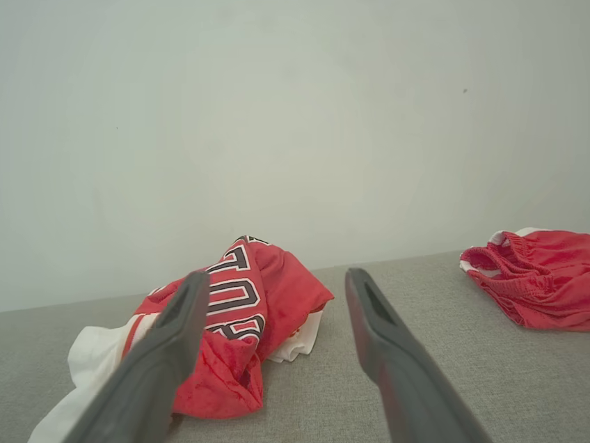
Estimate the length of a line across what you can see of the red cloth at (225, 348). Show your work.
Actual size ≈ 15.7 cm
Opposite edges: (183, 413), (289, 253)
Apparent size = √((289 - 183)² + (413 - 253)²) = 192 px
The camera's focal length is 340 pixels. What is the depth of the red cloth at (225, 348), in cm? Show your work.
Distance = focal length · actual size / apparent size = 340 · 15.7 / 192 = 27.8 cm
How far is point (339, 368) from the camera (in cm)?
28.6
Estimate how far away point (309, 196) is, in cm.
60.7
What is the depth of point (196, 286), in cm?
10.1
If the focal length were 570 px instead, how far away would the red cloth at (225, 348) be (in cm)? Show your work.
Distance = focal length · actual size / apparent size = 570 · 15.7 / 192 = 46.6 cm
